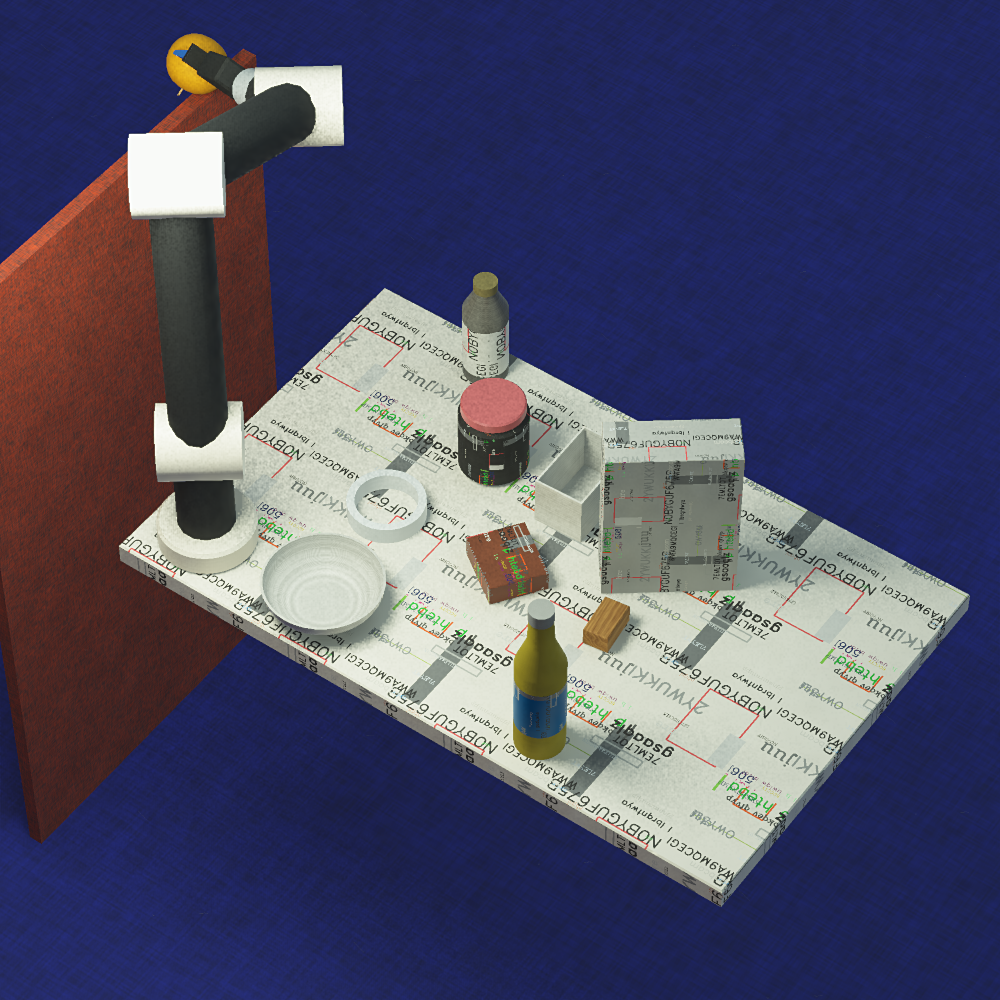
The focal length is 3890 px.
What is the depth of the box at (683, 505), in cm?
443.8
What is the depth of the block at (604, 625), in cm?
466.8
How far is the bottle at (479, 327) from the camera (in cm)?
465.1
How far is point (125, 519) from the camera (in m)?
4.999
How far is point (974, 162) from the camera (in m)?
6.079
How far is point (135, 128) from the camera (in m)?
6.128
